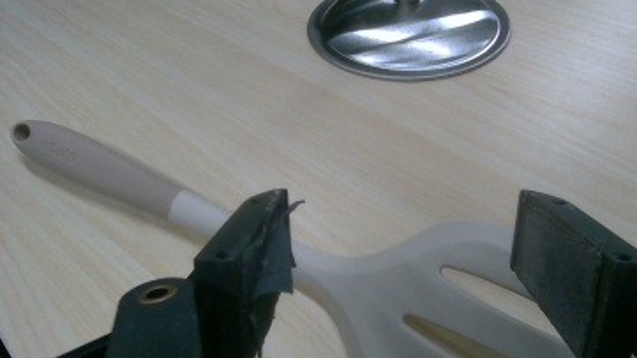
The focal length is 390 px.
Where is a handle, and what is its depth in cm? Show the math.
Pixel: (71, 154)
Opposite edges: (110, 194), (127, 158)
Apparent span = √((127 − 110)² + (194 − 158)²) = 40 px
Physical span ≈ 2.1 cm
Depth = focal length × physical span / apparent span = 390 × 2.1 / 40 = 20.5 cm
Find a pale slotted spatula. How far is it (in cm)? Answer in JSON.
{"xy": [378, 290], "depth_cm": 15.8}
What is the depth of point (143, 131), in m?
0.226
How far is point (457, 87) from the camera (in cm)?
23.4
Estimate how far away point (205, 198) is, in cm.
19.2
